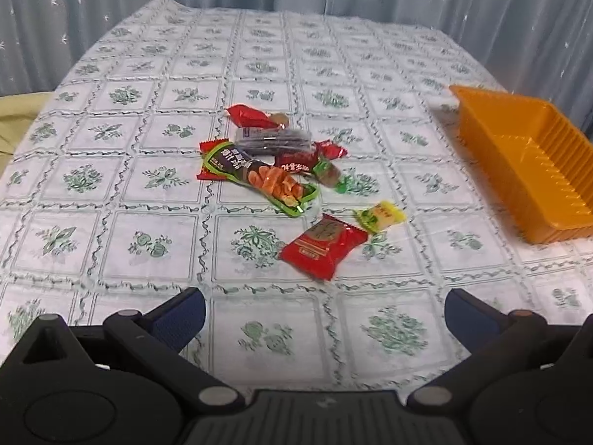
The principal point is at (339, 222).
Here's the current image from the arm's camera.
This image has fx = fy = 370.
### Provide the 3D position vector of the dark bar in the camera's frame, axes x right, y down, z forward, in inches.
(-2.2, -2.6, 15.4)

